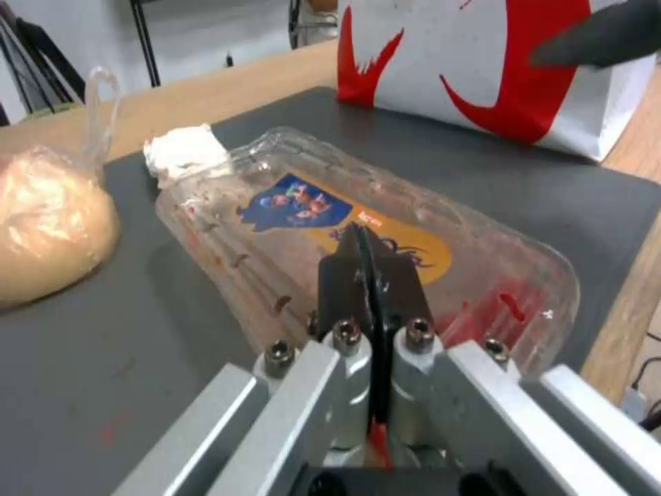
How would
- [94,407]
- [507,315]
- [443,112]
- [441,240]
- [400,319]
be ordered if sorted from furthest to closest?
[443,112]
[441,240]
[507,315]
[94,407]
[400,319]

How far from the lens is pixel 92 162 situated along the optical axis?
0.232 metres

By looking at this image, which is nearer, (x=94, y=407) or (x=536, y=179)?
(x=94, y=407)

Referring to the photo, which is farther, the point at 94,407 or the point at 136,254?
the point at 136,254

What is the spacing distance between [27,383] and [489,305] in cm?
23.6

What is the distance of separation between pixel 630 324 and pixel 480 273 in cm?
7.1

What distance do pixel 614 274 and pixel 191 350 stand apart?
0.767 feet

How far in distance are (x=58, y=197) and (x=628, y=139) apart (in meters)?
0.452

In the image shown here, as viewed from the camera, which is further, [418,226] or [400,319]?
[418,226]

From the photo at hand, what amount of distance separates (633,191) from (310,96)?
355 mm

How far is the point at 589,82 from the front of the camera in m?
0.246

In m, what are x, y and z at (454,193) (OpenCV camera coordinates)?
(0.096, -0.032, 0.257)

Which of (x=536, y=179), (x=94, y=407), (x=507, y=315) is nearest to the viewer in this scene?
(x=94, y=407)

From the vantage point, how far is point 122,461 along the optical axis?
0.435ft

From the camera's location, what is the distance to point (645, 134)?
30.8cm

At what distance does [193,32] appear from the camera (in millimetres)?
2539

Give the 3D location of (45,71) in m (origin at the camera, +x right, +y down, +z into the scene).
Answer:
(-1.571, -0.736, 1.830)

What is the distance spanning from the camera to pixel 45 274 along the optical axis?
0.188 m

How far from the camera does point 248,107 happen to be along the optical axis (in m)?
0.447

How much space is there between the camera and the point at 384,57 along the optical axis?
346 millimetres

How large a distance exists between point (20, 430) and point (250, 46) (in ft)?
10.153

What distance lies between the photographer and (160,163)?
261 mm

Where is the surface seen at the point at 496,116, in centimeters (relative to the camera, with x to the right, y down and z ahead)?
(14.8, -8.8, 29.3)
